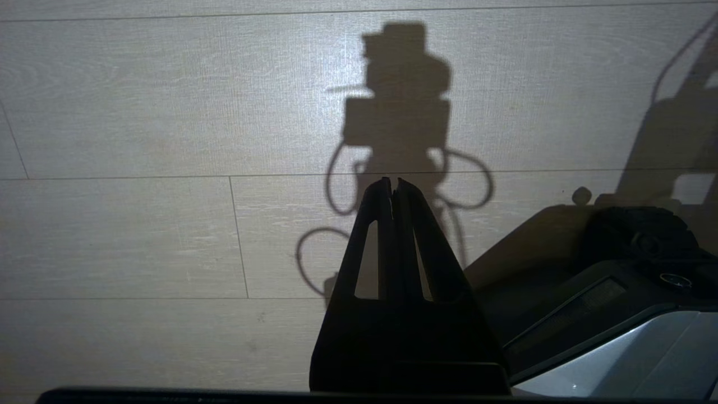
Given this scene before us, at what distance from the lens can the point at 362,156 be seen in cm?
47.9

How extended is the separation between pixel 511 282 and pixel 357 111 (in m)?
0.32

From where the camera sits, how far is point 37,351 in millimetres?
602

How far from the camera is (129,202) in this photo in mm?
505

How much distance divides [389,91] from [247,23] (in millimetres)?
186

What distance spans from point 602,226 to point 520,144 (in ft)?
0.48

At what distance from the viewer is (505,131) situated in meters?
0.47

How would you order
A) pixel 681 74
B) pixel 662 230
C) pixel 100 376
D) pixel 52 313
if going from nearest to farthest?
1. pixel 662 230
2. pixel 681 74
3. pixel 52 313
4. pixel 100 376

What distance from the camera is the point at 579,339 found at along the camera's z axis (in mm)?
298

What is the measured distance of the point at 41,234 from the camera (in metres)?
0.53

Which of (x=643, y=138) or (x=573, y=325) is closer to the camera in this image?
(x=573, y=325)

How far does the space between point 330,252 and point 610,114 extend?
1.340 ft

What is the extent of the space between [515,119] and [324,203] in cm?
27.1

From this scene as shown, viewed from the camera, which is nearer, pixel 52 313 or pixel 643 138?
pixel 643 138

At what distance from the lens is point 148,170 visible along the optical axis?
0.49m

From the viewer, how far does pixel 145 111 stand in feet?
1.51

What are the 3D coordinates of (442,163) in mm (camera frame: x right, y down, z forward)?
(108, -57, 481)

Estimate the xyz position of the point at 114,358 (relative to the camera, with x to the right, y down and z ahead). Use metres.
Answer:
(-0.414, 0.254, 0.602)

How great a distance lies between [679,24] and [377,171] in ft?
1.28

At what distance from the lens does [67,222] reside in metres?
0.52

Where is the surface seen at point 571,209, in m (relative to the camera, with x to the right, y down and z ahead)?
(0.290, 0.003, 0.500)

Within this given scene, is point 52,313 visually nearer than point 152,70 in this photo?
No

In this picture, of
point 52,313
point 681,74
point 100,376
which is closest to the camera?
point 681,74
